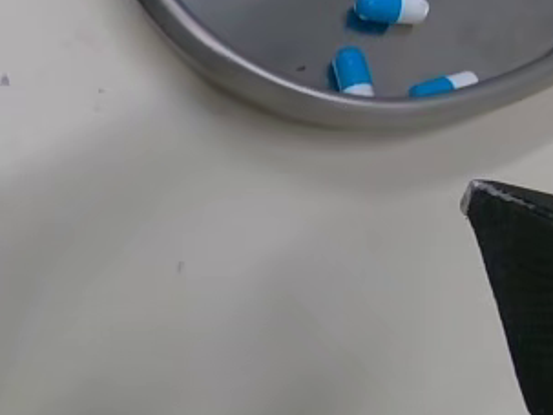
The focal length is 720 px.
Input: How far back from the lens is pixel 103,103 in cm? Roughly is fine.
Output: 16
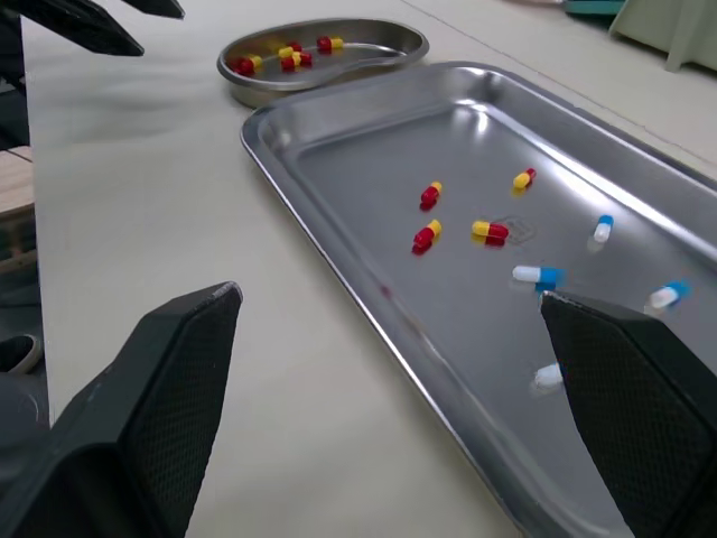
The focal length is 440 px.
Input: How far back from the lens is pixel 354,443 in cm? Roughly is fine.
Output: 16
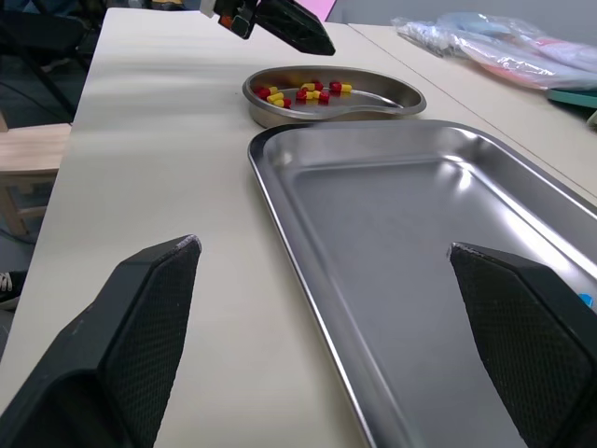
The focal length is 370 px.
Input: How far back from the lens is pixel 312,107 in cm? Roughly is fine.
Output: 37
